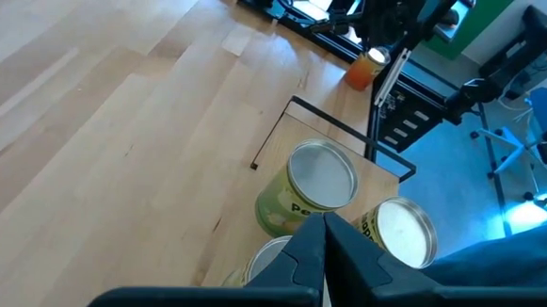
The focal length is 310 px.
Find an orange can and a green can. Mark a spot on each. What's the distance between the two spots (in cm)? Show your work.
Orange can: pixel (373, 60), depth ≈ 68.9 cm
Green can: pixel (313, 184), depth ≈ 26.2 cm
Offset in the image plane ≈ 31.2 cm
Depth offset = 68.9 - 26.2 = 42.7 cm
Total distance = √(offset in the image plane² + depth offset²) = √(31.2² + 42.7²) = 52.9 cm
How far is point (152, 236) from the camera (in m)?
0.414
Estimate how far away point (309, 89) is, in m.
0.699
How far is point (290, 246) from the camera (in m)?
0.077
